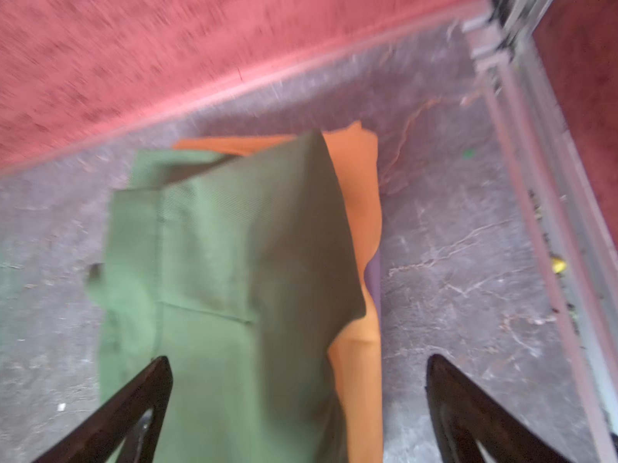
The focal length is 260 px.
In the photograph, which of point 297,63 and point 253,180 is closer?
point 253,180

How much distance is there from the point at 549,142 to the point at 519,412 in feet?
0.68

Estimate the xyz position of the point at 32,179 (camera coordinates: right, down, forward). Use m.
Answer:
(-0.377, -0.065, 0.330)

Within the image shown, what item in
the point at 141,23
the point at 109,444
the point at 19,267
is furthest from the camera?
the point at 19,267

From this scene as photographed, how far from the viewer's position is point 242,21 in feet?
0.76

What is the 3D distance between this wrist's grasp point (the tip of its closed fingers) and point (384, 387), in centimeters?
13.6

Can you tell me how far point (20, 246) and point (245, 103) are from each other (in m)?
0.34

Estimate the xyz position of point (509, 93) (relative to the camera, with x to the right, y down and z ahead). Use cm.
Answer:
(17.4, -11.3, 23.6)

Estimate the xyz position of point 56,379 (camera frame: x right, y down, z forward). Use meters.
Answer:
(-0.275, 0.151, 0.269)

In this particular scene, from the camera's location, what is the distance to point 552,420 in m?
0.18

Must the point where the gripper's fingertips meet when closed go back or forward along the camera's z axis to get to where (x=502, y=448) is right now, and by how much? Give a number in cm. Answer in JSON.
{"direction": "back", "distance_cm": 3.0}

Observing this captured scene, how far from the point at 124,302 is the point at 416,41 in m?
0.31

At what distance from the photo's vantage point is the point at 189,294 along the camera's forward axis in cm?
16.3

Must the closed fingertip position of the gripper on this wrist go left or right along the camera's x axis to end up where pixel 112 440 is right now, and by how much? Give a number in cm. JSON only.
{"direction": "left", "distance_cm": 4.6}

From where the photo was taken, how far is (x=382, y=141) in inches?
9.11

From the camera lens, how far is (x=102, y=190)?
0.978 feet

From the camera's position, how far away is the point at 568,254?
208 mm

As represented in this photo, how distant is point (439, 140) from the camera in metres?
0.22

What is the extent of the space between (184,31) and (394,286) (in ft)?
0.92

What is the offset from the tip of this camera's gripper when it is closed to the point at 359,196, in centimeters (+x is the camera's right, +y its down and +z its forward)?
(3.7, -7.0, 7.6)

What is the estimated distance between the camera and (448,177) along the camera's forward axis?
21.5cm

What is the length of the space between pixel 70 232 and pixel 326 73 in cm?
34.4

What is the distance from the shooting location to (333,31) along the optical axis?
0.856ft

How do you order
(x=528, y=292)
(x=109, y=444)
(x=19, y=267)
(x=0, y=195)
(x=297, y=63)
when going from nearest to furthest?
(x=109, y=444), (x=528, y=292), (x=297, y=63), (x=19, y=267), (x=0, y=195)

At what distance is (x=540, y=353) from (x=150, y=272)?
26.8 cm

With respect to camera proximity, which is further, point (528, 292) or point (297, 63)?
point (297, 63)

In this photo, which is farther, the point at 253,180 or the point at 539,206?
the point at 539,206
